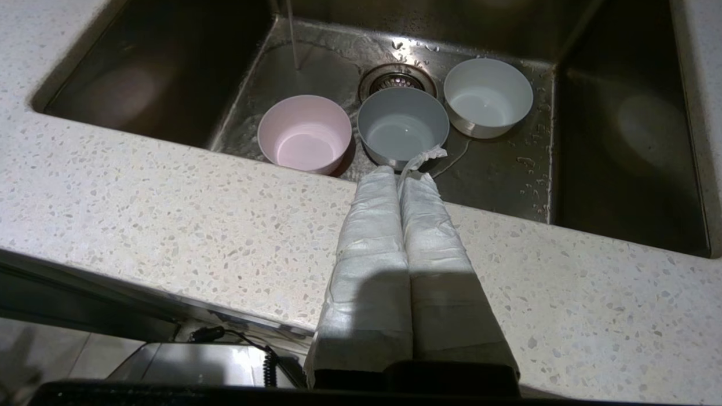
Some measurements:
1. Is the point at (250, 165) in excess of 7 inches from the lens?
yes
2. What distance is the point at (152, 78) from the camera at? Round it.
16 inches
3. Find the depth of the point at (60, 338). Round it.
40 inches
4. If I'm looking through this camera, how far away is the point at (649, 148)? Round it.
13 inches
